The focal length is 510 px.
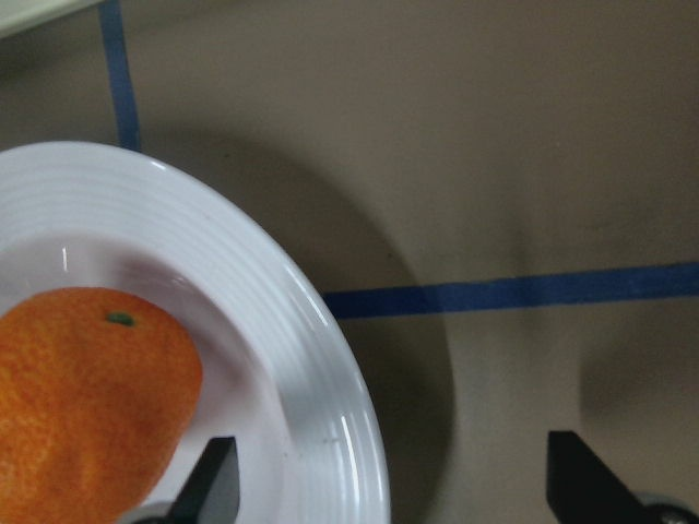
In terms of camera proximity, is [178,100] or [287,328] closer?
[287,328]

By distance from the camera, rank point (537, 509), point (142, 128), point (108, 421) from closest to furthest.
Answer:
point (108, 421) → point (537, 509) → point (142, 128)

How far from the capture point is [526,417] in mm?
167

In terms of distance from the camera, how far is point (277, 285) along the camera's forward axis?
0.499 ft

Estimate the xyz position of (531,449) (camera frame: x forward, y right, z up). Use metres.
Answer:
(0.168, 0.059, -0.062)

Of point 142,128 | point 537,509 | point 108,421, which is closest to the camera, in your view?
point 108,421

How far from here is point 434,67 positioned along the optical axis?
0.526 ft

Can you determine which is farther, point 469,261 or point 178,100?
point 178,100

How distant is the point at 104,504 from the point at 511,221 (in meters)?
0.149

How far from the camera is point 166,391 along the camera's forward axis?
0.541ft

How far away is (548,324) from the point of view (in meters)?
0.161

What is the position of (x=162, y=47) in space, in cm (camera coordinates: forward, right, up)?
(18.8, -7.0, 8.0)

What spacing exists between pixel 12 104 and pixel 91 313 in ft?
0.375

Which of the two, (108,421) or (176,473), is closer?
(108,421)

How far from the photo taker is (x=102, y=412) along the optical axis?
0.147m

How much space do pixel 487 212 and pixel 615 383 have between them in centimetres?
6.6

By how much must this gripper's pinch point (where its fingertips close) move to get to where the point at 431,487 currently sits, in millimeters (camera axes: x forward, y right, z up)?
(20, 17, -22)

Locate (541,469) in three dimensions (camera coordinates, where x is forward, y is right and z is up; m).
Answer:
(0.168, 0.063, -0.069)

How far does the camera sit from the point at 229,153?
0.609ft

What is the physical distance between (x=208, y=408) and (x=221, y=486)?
0.078m

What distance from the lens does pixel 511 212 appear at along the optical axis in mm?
159

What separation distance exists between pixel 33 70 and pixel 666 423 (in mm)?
266

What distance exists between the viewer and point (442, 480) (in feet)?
0.586

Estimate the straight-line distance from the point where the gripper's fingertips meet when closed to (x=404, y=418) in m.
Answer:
0.021

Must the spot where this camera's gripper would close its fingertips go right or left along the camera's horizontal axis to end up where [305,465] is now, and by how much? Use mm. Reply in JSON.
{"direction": "left", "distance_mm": 27}

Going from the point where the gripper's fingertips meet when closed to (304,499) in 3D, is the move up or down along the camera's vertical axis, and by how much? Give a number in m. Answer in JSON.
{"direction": "down", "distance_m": 0.022}

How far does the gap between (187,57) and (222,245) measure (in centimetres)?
7.8
